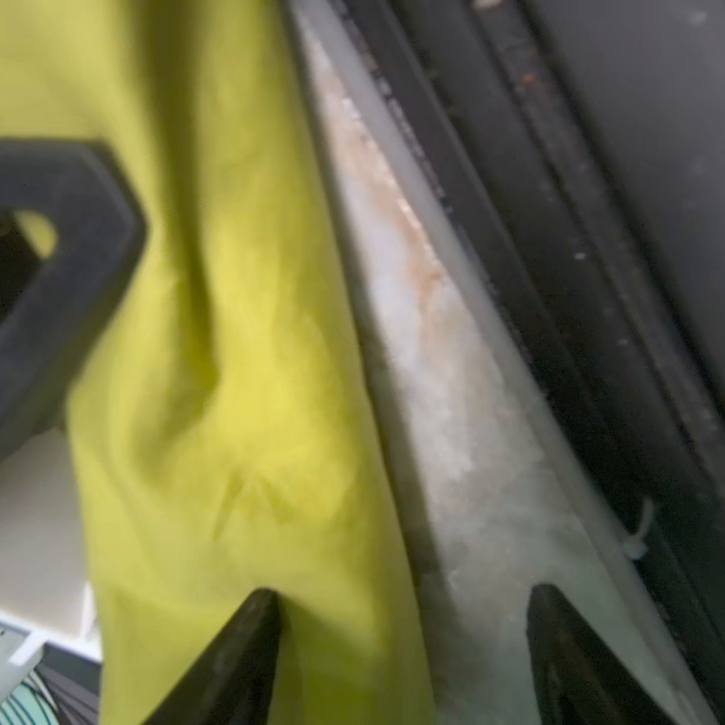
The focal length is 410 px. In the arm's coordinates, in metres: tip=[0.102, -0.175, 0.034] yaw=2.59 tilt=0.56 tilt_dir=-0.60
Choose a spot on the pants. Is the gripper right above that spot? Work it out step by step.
Pants: at (232, 377)
Going straight down, the gripper lands at: (404, 597)
Error right in the picture: about -0.031 m
Error up in the picture: about 0.052 m
Picture right, in the arm's axes = (cos(yaw), sin(yaw)) = (cos(2.59), sin(2.59)) = (-0.852, 0.524)
Picture up, in the arm's axes = (-sin(yaw), cos(yaw)) = (-0.524, -0.852)
Move = error right * picture right + error up * picture up = -0.031 * (-0.852, 0.524) + 0.052 * (-0.524, -0.852) = (-0.001, -0.061) m
Target = tip + move = (0.102, -0.175) + (-0.001, -0.061) = (0.101, -0.236) m
Distance to move = sqrt((-0.001)^2 + (-0.061)^2) = 0.061 m
Lined up (within 0.02 m)? 0.061 >= 0.02, so no
